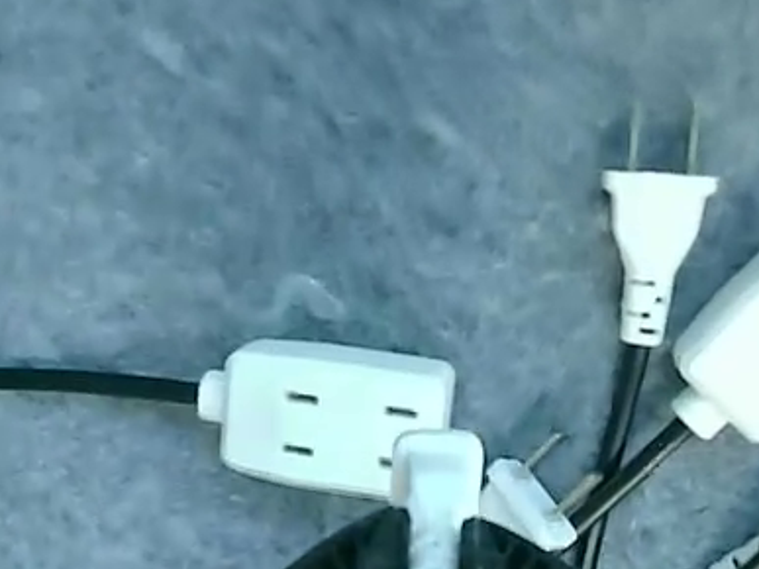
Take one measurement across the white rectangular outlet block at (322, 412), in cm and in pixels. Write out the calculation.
Real span: about 3.2 cm
Edge pixels: (312, 488), (332, 345)
Span in the image = sqrt((332 - 312)^2 + (488 - 345)^2) = 144 px
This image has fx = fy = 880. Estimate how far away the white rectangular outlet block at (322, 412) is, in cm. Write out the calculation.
Distance from the camera = focal length * real span / span in the image = 880 * 3.2 / 144 = 19.6 cm
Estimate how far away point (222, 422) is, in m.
0.196
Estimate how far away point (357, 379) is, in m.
0.190
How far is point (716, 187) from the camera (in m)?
0.200
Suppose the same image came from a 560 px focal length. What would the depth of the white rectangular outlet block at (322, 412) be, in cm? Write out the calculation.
Distance from the camera = focal length * real span / span in the image = 560 * 3.2 / 144 = 12.4 cm
